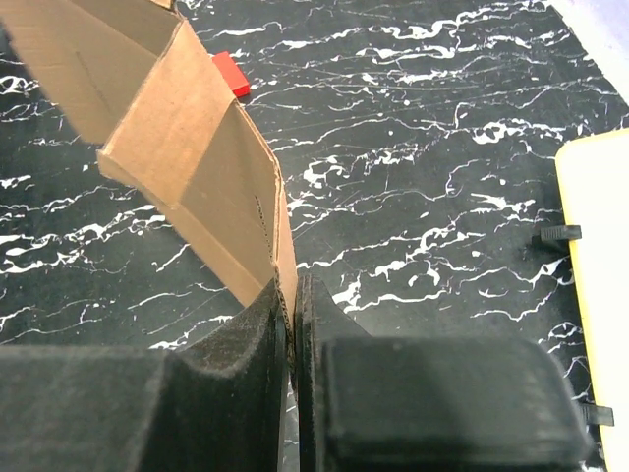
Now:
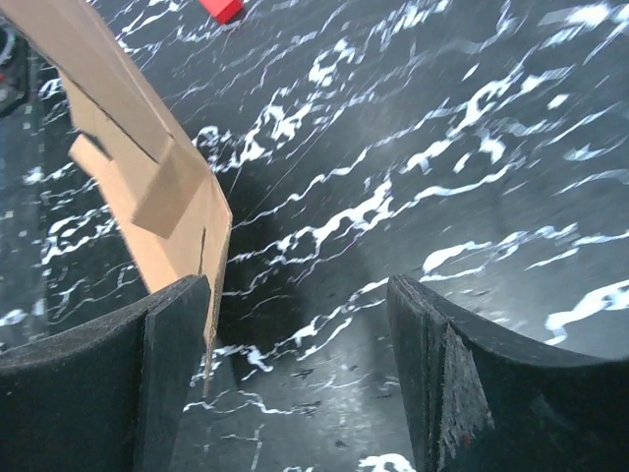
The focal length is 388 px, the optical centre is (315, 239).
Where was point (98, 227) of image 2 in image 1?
[60, 255]
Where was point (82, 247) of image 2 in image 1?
[33, 271]
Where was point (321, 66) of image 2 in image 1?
[314, 171]
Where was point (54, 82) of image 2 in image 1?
[15, 79]
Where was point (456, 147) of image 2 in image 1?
[410, 267]
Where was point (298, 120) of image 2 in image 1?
[290, 210]
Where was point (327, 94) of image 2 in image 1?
[317, 196]
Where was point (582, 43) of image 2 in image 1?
[492, 219]
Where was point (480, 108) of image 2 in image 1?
[428, 243]
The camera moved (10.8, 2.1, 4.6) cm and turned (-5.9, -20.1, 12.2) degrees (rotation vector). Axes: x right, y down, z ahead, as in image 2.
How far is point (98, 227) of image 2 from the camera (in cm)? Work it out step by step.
Same point in image 1: (60, 255)
Lens distortion: small
Corrected for the turn = (60, 255) rotated by (5.9, 20.1, -12.2) degrees = (227, 248)
Shift in x = 227 − 98 = 129 px
Pixels from centre = 227 − 315 = -88 px
Depth = (focal length × move right − pixels from centre × move ahead) / shift = (388 × 10.8 − (-88) × 4.6) / 129 = (4190.4 − (-404.8)) / 129 = 4595.2 / 129 = 35.6 cm
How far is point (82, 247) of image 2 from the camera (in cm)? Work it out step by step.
Same point in image 1: (33, 271)
Lens distortion: small
Corrected for the turn = (33, 271) rotated by (5.9, 20.1, -12.2) degrees = (212, 265)
Shift in x = 212 − 82 = 130 px
Pixels from centre = 212 − 315 = -103 px
Depth = (focal length × move right − pixels from centre × move ahead) / shift = (388 × 10.8 − (-103) × 4.6) / 130 = (4190.4 − (-473.8)) / 130 = 4664.2 / 130 = 35.9 cm
